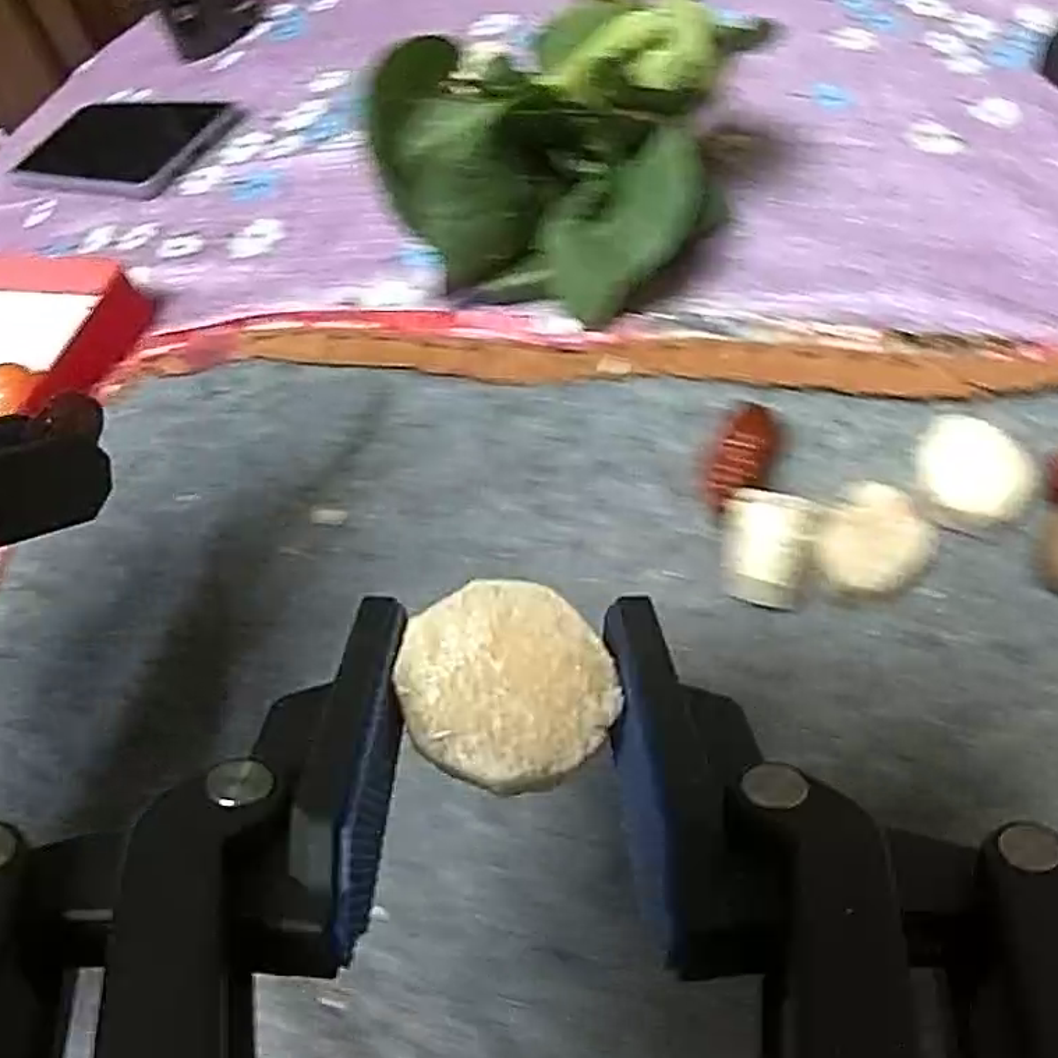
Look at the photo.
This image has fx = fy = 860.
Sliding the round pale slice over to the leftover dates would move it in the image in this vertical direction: up.
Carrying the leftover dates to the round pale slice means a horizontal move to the left in the frame.
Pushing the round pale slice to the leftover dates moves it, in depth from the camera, farther
